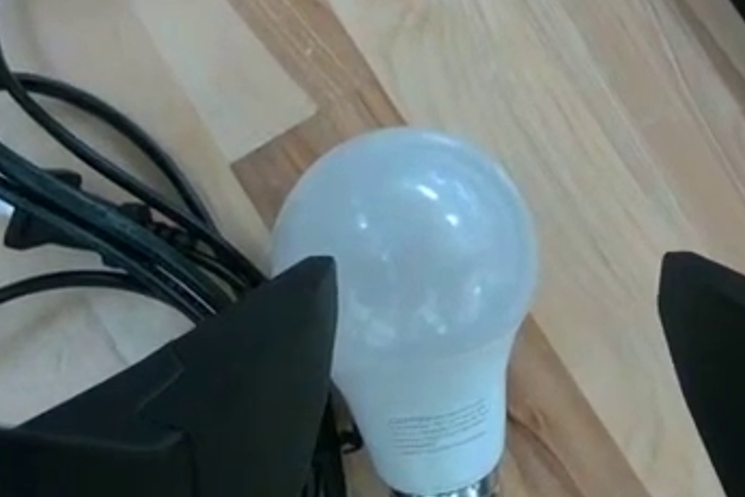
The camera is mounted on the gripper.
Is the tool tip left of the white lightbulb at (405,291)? No.
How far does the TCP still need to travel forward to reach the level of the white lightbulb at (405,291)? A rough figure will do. ~2 centimeters.
